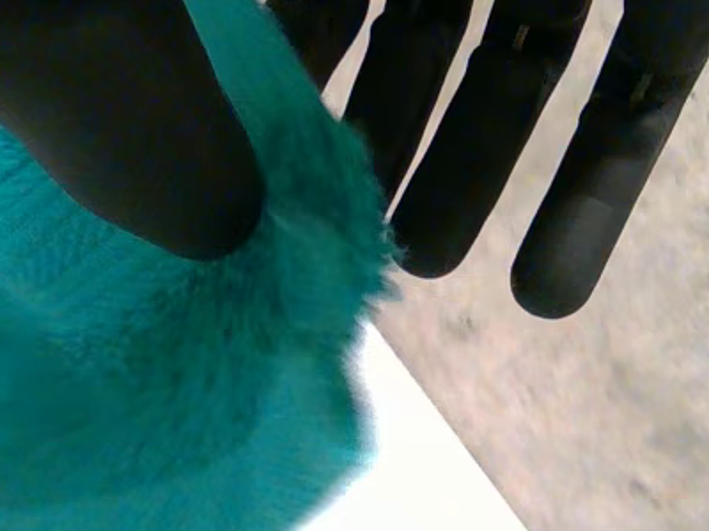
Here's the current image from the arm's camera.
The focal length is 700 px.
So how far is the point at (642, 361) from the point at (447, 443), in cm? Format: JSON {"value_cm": 18}
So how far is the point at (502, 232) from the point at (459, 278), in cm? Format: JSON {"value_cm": 6}
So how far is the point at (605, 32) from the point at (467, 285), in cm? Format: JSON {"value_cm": 24}
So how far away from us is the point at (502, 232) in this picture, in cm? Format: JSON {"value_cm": 64}
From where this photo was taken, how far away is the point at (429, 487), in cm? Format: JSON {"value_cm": 56}
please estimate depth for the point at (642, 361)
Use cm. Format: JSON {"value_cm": 59}
